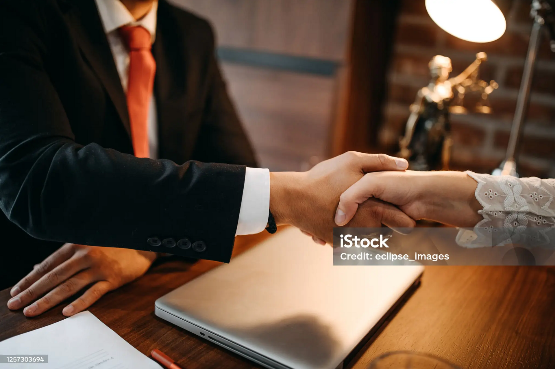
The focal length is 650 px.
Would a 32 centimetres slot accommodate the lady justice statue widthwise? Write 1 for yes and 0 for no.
1
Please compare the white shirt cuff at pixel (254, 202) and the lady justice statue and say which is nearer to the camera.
The white shirt cuff
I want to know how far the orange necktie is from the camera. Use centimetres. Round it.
122 centimetres
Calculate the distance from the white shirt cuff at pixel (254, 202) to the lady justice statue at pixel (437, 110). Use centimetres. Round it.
57 centimetres
